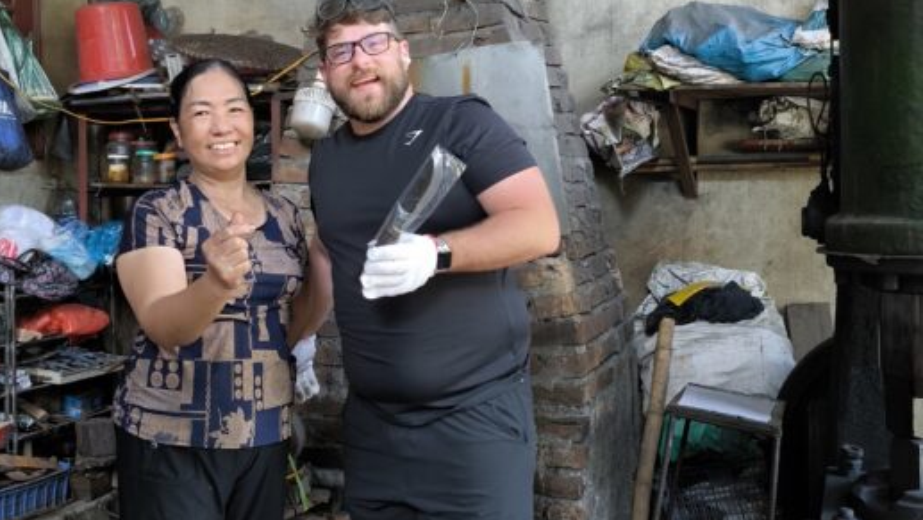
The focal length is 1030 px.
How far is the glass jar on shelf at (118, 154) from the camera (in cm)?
578.5
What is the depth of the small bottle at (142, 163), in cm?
576.2
